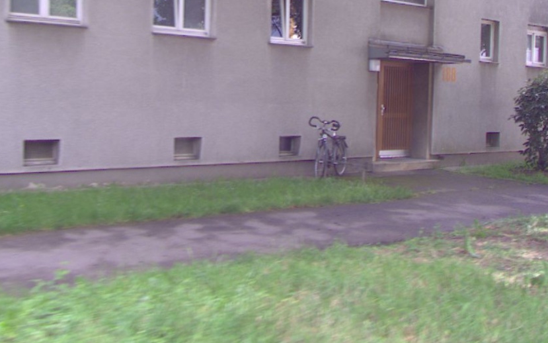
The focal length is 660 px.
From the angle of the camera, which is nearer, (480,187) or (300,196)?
(300,196)

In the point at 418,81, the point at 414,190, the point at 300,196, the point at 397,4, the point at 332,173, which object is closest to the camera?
the point at 300,196

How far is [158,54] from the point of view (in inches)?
416

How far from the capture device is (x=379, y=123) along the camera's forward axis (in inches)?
575

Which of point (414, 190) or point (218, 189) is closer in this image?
point (218, 189)

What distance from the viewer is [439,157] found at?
14953 mm

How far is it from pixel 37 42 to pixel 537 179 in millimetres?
9795

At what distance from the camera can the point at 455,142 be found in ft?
50.7

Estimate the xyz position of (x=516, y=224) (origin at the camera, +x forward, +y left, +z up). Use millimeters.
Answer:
(7350, -2637, -540)

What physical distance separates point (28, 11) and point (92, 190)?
9.18ft

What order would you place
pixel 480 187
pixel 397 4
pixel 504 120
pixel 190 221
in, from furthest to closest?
pixel 504 120 → pixel 397 4 → pixel 480 187 → pixel 190 221

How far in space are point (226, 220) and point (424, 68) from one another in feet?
28.4

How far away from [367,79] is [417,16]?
2.12 meters

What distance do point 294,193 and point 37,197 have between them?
3597 mm

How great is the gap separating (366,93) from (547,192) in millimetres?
3904

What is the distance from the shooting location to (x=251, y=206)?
8745 mm

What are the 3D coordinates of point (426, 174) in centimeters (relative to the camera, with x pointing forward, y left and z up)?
(1342, -307, -4)

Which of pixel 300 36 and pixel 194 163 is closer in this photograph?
pixel 194 163

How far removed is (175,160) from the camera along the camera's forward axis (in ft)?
36.0

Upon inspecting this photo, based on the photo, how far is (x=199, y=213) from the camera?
818 centimetres

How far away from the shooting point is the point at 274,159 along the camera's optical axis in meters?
12.3

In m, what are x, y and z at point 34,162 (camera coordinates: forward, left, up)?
(9.73, 3.62, 0.13)

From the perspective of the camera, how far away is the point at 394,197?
10.3 m
